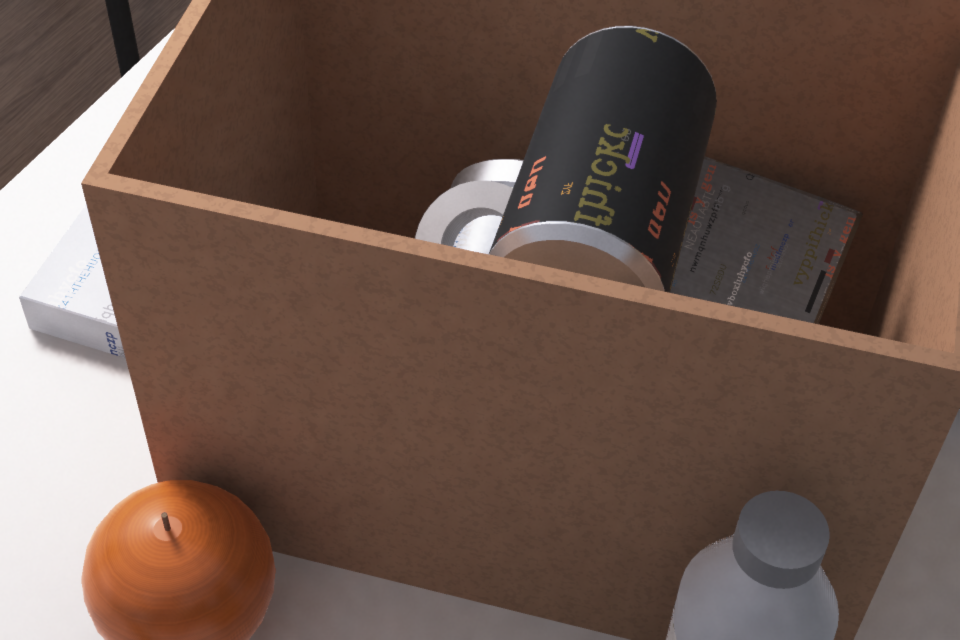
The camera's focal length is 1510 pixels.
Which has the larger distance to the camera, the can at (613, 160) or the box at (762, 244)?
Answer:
the box
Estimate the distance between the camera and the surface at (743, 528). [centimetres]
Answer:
~49.7 centimetres
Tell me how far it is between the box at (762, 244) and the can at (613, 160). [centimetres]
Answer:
~16.6 centimetres
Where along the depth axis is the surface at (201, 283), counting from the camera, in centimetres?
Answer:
~53.8 centimetres
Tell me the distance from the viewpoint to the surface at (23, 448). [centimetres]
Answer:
~70.7 centimetres
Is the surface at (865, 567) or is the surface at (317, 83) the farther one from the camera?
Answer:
the surface at (317, 83)
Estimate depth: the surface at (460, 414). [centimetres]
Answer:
~55.8 centimetres
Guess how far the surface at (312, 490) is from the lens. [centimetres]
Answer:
~62.6 centimetres
